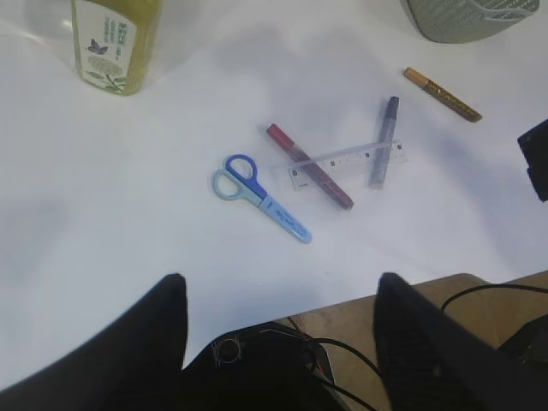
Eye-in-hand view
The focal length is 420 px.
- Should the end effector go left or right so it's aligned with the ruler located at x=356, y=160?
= right
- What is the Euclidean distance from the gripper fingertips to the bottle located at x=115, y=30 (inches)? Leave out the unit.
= 10.8
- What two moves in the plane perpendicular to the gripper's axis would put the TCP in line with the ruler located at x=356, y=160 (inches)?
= 3.6 to the right; 2.8 down
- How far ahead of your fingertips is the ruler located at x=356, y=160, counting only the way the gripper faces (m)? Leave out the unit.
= 0.376
